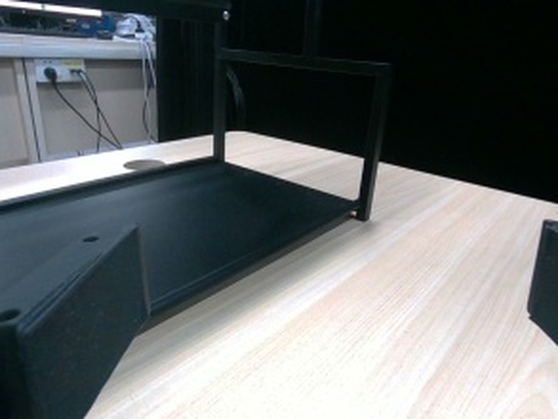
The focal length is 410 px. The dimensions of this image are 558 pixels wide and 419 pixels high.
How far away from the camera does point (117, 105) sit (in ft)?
5.519

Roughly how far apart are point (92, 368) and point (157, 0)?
0.353m

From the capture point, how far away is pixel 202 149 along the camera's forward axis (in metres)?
0.565

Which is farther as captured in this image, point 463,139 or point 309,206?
point 463,139

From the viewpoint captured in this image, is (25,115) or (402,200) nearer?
(402,200)

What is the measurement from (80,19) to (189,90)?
2.386 ft

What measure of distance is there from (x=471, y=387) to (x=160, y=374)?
5.33 inches

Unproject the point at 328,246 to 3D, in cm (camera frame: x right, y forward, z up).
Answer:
(3.7, 30.2, -2.7)

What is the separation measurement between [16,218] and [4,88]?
4.461ft

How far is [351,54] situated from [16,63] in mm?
1096

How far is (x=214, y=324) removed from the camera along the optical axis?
0.212m

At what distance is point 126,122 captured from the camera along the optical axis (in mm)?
1728

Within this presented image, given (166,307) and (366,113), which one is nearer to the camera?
(166,307)

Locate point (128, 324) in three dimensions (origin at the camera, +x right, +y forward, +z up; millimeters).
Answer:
(-32, 89, -24)

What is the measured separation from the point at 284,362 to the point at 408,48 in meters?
1.093

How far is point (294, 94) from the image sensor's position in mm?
1345

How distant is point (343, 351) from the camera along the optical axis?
19.7cm

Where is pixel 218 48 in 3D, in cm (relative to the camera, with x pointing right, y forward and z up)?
(-5.9, 40.3, 15.7)

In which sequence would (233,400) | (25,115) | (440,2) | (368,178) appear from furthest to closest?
(25,115) > (440,2) > (368,178) > (233,400)

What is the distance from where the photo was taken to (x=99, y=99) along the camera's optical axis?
1628mm

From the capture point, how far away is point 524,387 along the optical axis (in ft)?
0.585

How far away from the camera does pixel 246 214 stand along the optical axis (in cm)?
32.9

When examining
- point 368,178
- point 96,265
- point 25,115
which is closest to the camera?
point 96,265
